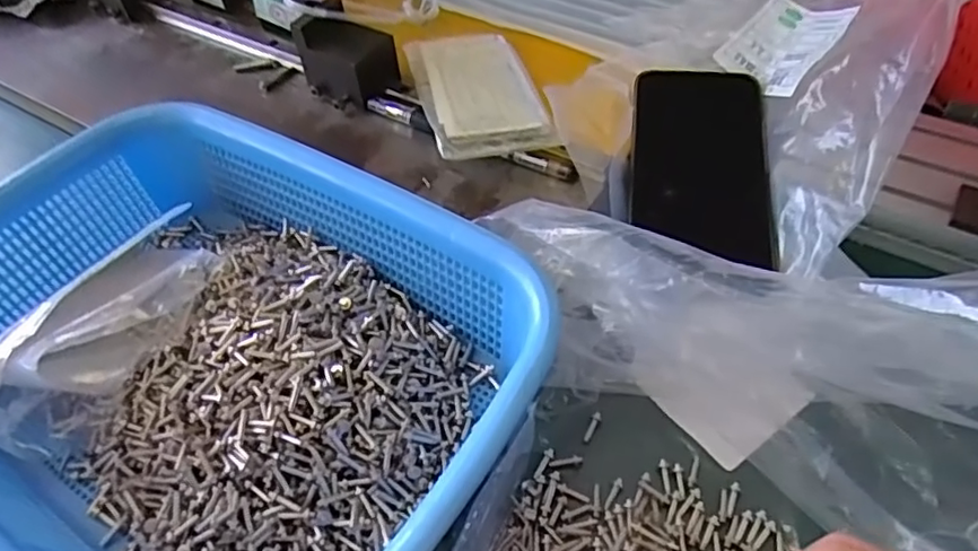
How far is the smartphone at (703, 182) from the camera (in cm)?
39.0
